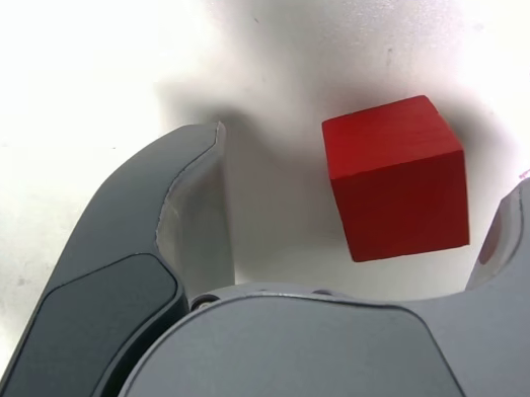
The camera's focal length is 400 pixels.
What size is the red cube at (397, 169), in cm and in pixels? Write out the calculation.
True span: about 5.5 cm
Opposite edges: (387, 104), (410, 253)
Span in the image = sqrt((410 - 387)^2 + (253 - 104)^2) = 151 px
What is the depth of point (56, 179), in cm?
19.6
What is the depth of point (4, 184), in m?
0.203
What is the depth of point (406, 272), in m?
0.199
